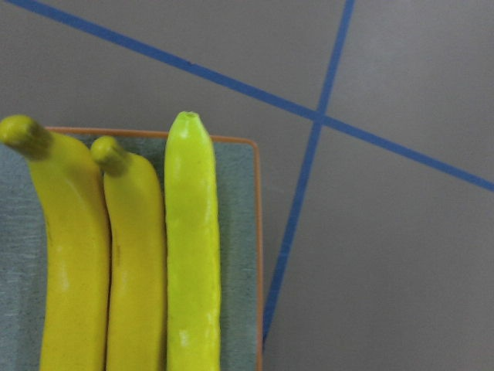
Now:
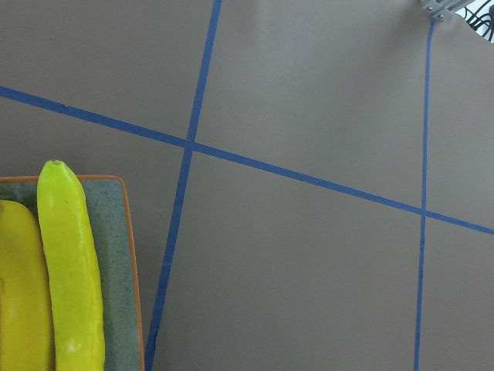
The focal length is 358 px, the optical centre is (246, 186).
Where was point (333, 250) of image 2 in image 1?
[477, 263]
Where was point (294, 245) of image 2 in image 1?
[431, 252]
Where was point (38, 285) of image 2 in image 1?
[156, 258]
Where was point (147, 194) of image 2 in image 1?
[268, 170]
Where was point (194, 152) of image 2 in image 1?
[323, 127]
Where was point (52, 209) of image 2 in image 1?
[181, 169]
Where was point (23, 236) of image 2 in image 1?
[147, 198]
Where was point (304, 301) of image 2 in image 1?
[438, 321]
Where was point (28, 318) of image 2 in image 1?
[142, 295]
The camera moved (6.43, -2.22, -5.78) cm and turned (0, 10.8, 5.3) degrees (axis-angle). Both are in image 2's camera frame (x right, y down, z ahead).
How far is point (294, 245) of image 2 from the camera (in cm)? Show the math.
In image 1: (431, 252)
Lens distortion: small
Without the rotation = (431, 252) rotated by (0, -10.8, -5.3) degrees = (357, 234)
Disparity in x = 357 - 294 = 63 px
Pixels from centre = 357 - 246 = 111 px
Depth = (focal length * move right - pixels from centre * move ahead) / disparity = (358 * 6.43 - 111 * (-5.78)) / 63 = (2301.94 - (-641.58)) / 63 = 2943.52 / 63 = 46.7 cm
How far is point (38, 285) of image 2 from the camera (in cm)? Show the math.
In image 1: (156, 258)
Lens distortion: small
Without the rotation = (156, 258) rotated by (0, -10.8, -5.3) degrees = (88, 275)
Disparity in x = 88 - 38 = 50 px
Pixels from centre = 88 - 246 = -158 px
Depth = (focal length * move right - pixels from centre * move ahead) / disparity = (358 * 6.43 - (-158) * (-5.78)) / 50 = (2301.94 - 913.24) / 50 = 1388.7 / 50 = 27.8 cm
